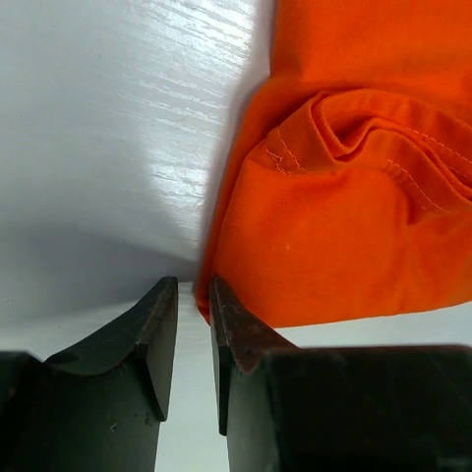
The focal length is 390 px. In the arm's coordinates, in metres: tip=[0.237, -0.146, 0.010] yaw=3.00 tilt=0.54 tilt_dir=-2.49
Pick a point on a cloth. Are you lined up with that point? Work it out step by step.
Cloth: at (369, 189)
Where the gripper would land: (189, 278)
Offset right in the image ≈ 0.076 m
Offset up in the image ≈ 0.029 m
Image right, in the arm's axes = (cos(yaw), sin(yaw)) = (cos(3.00), sin(3.00)) = (-0.990, 0.141)
Image up, in the arm's axes = (-sin(yaw), cos(yaw)) = (-0.141, -0.990)
Move = offset right * image right + offset up * image up = 0.076 * (-0.990, 0.141) + 0.029 * (-0.141, -0.990) = (-0.079, -0.018) m
Target = tip + move = (0.237, -0.146) + (-0.079, -0.018) = (0.158, -0.164) m
Distance to move = sqrt((-0.079)^2 + (-0.018)^2) = 0.081 m
Lined up (within 0.02 m)? 0.081 >= 0.02, so no
